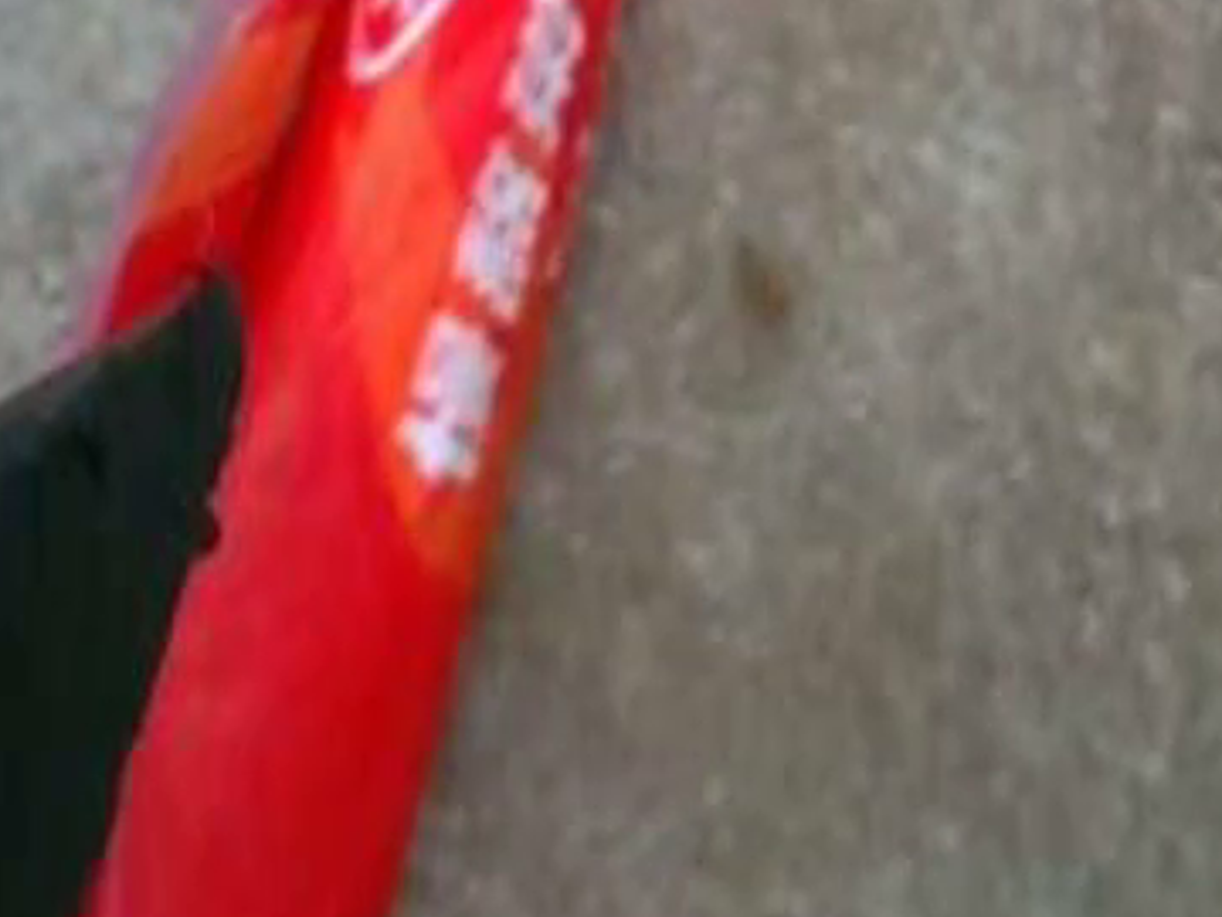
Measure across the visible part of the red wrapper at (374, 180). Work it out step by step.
Real span ≈ 4.7 cm
Endpoints: (161, 128), (567, 227)
Span in the image = sqrt((567 - 161)^2 + (227 - 128)^2) = 418 px
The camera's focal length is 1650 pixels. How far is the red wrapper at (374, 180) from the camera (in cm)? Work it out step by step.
Depth = focal length * real span / span in the image = 1650 * 4.7 / 418 = 18.6 cm
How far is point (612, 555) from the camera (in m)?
0.19
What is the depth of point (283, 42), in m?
0.19
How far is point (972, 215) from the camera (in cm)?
18.8
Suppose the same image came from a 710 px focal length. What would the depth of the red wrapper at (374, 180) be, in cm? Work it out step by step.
Depth = focal length * real span / span in the image = 710 * 4.7 / 418 = 8.0 cm
